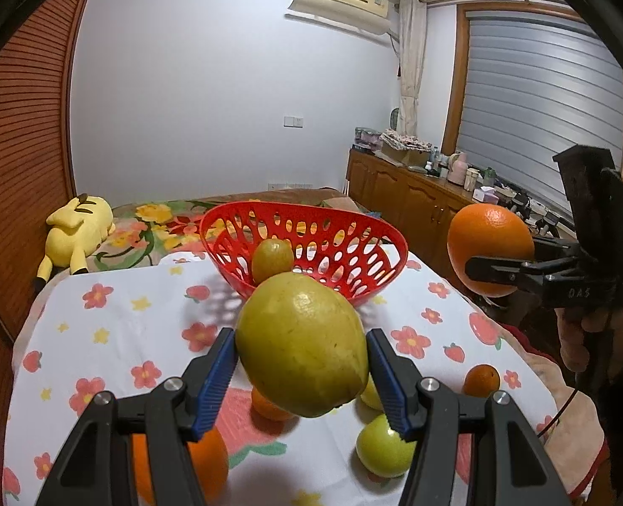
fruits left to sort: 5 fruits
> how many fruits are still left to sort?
there are 5 fruits left to sort.
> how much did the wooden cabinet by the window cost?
i can't tell the cabinet's price from a photo.
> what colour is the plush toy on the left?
the plush toy is yellow.
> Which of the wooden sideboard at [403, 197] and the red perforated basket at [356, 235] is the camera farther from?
the wooden sideboard
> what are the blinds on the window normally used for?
blocking light and giving privacy
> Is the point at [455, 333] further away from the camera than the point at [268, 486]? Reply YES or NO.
YES
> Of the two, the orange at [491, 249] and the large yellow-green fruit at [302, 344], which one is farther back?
the orange
